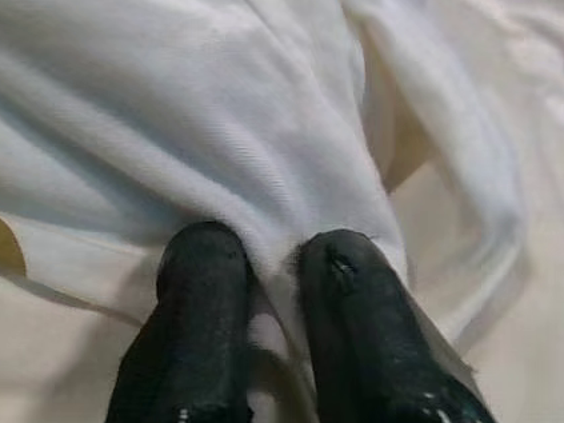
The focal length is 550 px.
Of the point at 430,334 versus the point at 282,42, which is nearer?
the point at 430,334

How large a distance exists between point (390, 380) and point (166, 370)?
1.02 inches

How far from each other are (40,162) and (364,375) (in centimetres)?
6.5

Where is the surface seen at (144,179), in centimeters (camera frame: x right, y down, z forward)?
(-2.4, -0.6, 9.5)

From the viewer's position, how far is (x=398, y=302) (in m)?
0.08

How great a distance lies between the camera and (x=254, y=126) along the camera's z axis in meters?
0.10

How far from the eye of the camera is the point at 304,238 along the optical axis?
10.2 cm

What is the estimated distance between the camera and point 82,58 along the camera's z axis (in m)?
0.09

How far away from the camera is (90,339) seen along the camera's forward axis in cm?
10.0

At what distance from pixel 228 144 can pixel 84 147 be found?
25 mm

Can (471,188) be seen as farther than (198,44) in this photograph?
Yes

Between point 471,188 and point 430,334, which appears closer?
point 430,334

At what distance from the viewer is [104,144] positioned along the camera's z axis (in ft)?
0.30

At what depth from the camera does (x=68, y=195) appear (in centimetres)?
9.5

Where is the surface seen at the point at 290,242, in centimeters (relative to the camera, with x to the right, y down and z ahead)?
(0.1, 0.6, 10.0)

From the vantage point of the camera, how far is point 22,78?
88 mm

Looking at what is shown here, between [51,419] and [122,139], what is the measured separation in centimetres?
5.0

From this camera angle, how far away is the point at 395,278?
0.09 metres

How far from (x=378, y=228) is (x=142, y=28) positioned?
0.06 m

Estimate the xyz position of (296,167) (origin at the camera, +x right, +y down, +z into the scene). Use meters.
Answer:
(0.003, -0.008, 0.102)
